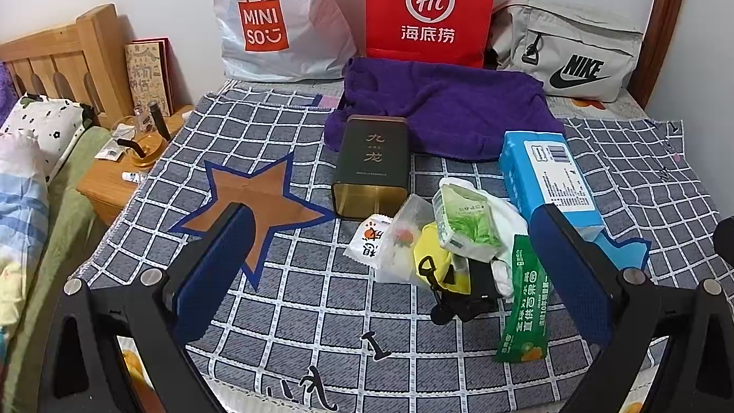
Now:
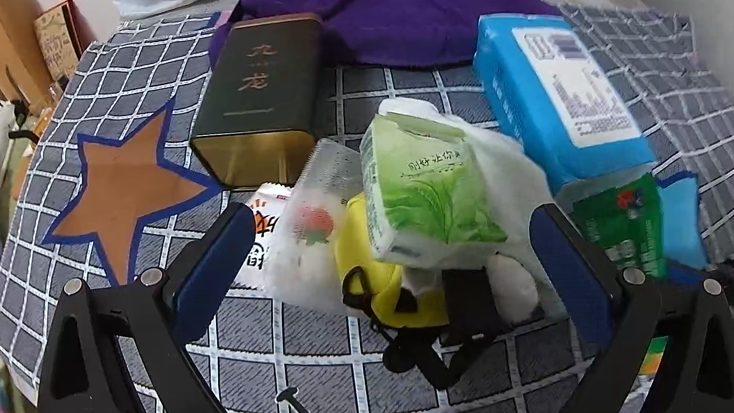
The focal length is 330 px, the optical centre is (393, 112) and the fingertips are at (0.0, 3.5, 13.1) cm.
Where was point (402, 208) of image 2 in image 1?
[456, 223]
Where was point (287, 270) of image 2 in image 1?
[387, 258]
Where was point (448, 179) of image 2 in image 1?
[477, 217]
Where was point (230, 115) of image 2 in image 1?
[359, 174]
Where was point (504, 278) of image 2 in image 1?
[498, 272]
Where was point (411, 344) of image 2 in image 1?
[450, 302]
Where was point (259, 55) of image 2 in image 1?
[373, 141]
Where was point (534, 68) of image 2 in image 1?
[533, 167]
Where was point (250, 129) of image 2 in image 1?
[372, 183]
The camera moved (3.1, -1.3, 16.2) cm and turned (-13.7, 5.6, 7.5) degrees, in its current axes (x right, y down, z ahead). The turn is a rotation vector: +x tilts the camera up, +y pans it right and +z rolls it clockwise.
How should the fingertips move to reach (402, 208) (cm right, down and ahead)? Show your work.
Match in image 1: (456, 223)
Lens distortion: too large to triangulate
Estimated depth ≈ 12.0 cm
Right of the camera = (x - centre x) * depth / focal length = (402 - 393) * 12.0 / 330 = 0.3 cm
Down from the camera = (y - centre y) * depth / focal length = (208 - 112) * 12.0 / 330 = 3.5 cm
From the fingertips = (right, down, depth) - fingertips = (0.3, 3.5, 12.0) - (0.0, 3.5, 13.1) = (0.3, 0.0, -1.1) cm
Between the fingers? yes
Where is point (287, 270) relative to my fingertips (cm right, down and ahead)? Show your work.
Match in image 1: (387, 258)
Lens distortion: large, but it mostly cancels out here
Corrected for the turn = (387, 258) rotated by (13.7, -5.6, -7.5) degrees = (369, 173)
Shift in y = 173 - 270 = -97 px
Pixels from centre = 173 - 112 = 61 px
Depth = (focal length * move down - pixels from centre * move ahead) / shift = (330 * (-1.3) - 61 * 16.2) / (-97) = (-429 - 988.2) / (-97) = -1417.2 / (-97) = 14.6 cm
Right of the camera ≈ -5.3 cm
Down from the camera ≈ 7.9 cm
From the fingertips = (right, down, depth) - fingertips = (-5.3, 7.9, 14.6) - (0.0, 3.5, 13.1) = (-5.3, 4.4, 1.5) cm
Between the fingers? no
